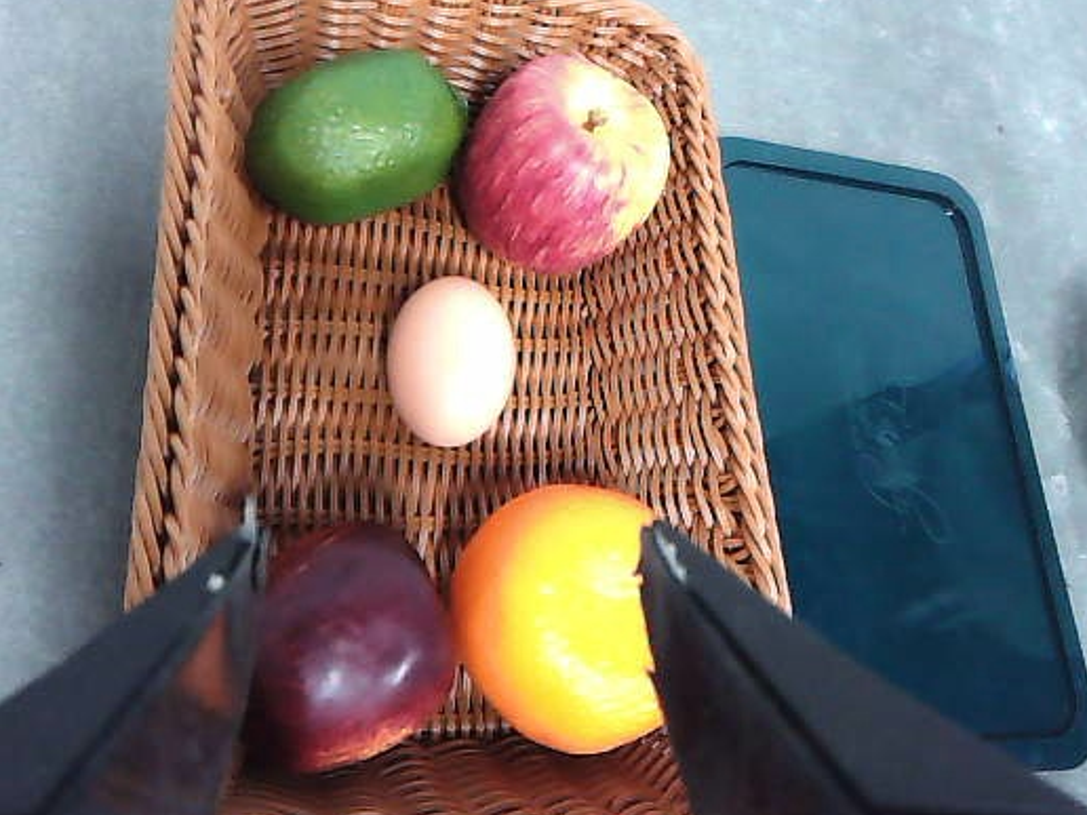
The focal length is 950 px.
[request] An instruction says 'move ___ from the dark red apple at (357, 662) to reach the orange at (548, 613)' in the camera's view. Which word would make it wrong, right or left?
[A] right
[B] left
[reply] [B]
[request] Which side of the green fruit at (357, 135), left or right, should a spoon go if it must sit between the green fruit at (357, 135) and the orange at (548, 613) in the picture?
[A] left
[B] right
[reply] [B]
[request] If a marble started at the dark red apple and rolled straight toward the left edge of the photo, would it cross the photo's centre line?
[A] yes
[B] no
[reply] [B]
[request] Does the green fruit at (357, 135) appear somewhere other than right of the photo's centre?
[A] yes
[B] no
[reply] [A]
